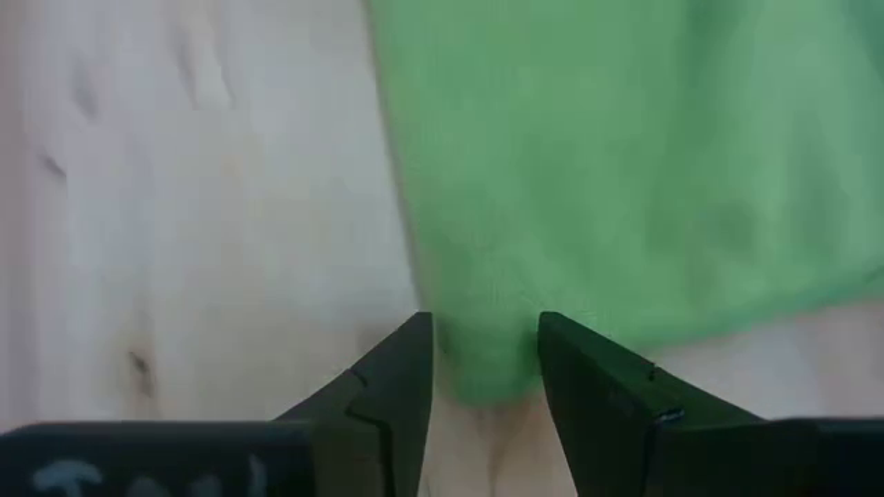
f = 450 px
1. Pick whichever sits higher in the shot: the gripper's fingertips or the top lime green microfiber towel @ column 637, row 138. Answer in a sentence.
In the shot, the top lime green microfiber towel @ column 637, row 138 appears higher than the gripper's fingertips.
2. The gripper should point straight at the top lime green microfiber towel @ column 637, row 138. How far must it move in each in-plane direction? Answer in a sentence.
Lining up the fingers on the top lime green microfiber towel @ column 637, row 138 means moving them 5.0 centimetres to the right and 3.9 centimetres up.
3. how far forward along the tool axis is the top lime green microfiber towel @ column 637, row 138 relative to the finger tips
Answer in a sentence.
The remaining forward travel before the fingers are even with the top lime green microfiber towel @ column 637, row 138 is 5.0 centimetres.
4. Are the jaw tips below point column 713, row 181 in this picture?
Yes.
